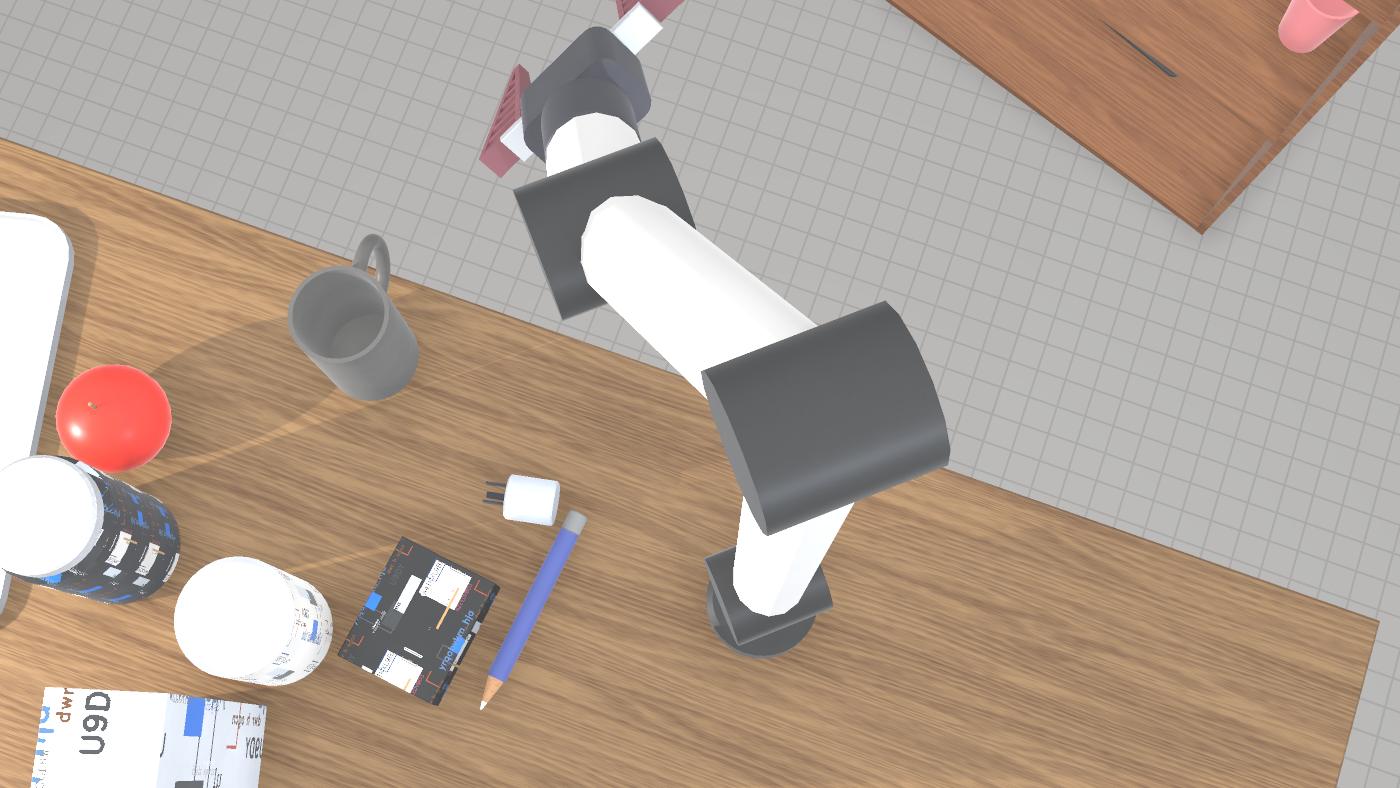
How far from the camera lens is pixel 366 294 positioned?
1069mm

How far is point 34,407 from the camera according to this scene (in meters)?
1.104

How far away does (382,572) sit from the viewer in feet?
3.450

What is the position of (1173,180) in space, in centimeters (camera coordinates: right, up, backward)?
(59.6, 26.9, -198.8)

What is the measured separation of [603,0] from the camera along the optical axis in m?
2.059

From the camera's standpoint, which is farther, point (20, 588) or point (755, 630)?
point (20, 588)

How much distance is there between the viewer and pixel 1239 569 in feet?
6.192

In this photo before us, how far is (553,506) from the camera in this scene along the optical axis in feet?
3.489

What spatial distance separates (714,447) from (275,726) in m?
0.350

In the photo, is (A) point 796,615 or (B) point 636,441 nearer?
(A) point 796,615

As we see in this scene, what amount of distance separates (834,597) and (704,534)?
98 mm

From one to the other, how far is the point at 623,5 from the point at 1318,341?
4.679 feet

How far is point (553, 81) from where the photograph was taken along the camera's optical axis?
743mm

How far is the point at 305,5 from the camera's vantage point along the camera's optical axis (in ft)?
6.757

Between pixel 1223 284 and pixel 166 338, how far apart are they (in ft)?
4.394

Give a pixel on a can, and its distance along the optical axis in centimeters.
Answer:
(252, 622), 96.3 centimeters

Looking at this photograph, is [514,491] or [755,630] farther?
[514,491]

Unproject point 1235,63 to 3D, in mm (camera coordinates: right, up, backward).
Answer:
(584, 360, -1722)

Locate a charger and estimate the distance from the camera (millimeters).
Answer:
(527, 499), 1059 millimeters
